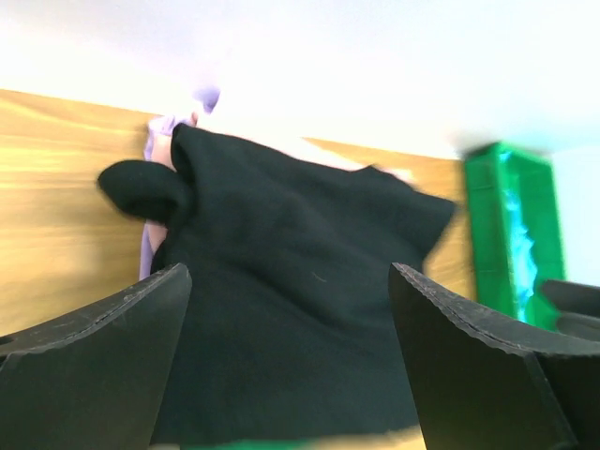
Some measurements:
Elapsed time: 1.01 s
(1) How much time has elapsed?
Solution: 1.01 s
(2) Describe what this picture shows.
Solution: Two dark gripper jaws reach over a piece of black fabric lying on a wooden surface, with lighter pink and purple fabric beneath it and a green container to the right.
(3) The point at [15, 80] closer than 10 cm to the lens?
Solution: no
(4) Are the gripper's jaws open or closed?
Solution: The gripper is open, with a wide gap between its two jaws.
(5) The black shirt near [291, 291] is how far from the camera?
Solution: 22.9 cm
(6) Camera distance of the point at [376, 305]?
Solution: 26.8 cm
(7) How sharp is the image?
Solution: The image is somewhat blurry, especially in the background.
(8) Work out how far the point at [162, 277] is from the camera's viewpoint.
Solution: 12.4 cm
